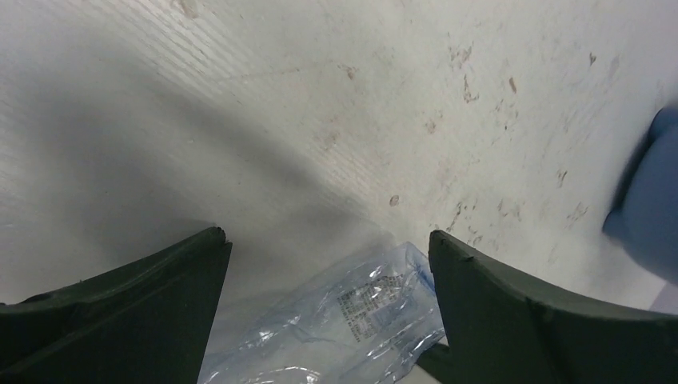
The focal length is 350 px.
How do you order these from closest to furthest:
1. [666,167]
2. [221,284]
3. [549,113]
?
1. [221,284]
2. [549,113]
3. [666,167]

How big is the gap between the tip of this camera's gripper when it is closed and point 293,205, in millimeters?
26

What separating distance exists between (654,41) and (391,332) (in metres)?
0.33

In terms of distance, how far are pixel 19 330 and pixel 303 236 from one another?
0.415ft

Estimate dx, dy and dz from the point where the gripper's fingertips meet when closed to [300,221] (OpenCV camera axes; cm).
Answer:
(-1.3, -0.5, 2.2)

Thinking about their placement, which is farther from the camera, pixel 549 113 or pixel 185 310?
pixel 549 113

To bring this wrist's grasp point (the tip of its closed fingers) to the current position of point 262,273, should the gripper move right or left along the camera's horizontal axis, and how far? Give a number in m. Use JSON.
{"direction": "left", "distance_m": 0.032}

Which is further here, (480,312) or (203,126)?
(203,126)

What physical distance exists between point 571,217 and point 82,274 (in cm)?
38.3

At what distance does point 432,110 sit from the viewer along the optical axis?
0.628ft

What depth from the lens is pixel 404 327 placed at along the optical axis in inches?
8.71

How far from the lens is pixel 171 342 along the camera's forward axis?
3.96 inches

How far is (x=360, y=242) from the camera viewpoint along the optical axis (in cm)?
19.8

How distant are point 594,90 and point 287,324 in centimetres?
29.1

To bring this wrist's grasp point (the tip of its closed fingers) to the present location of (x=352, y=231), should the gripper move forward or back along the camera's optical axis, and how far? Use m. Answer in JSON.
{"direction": "forward", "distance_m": 0.042}

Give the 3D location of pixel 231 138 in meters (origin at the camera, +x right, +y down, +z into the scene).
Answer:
(-0.043, -0.024, 0.140)

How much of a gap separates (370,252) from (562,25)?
7.64 inches

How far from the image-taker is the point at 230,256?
0.519 feet

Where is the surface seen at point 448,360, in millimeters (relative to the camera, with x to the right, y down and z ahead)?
(65, 96, 201)

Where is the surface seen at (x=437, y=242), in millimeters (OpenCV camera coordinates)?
(39, 18, 134)

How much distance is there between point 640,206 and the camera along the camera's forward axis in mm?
342

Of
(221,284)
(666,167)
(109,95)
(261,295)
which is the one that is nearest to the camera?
(109,95)

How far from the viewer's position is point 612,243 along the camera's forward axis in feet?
1.38

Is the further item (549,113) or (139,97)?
(549,113)

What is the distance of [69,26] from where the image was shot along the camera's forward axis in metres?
0.10

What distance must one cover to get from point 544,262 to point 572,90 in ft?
0.54

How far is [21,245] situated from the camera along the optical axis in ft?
0.38
